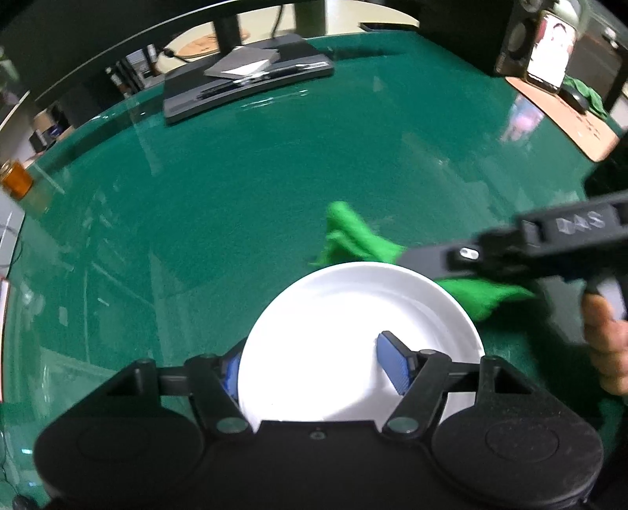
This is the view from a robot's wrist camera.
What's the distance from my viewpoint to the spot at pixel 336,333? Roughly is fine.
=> 142 mm
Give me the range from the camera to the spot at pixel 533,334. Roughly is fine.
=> 168 mm
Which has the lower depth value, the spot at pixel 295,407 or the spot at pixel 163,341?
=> The spot at pixel 295,407
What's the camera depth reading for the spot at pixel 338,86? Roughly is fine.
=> 303 mm
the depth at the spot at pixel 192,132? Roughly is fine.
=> 277 mm
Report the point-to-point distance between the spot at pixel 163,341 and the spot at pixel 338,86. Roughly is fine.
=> 329 mm
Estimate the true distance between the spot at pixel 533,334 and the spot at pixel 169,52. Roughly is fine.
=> 536 mm
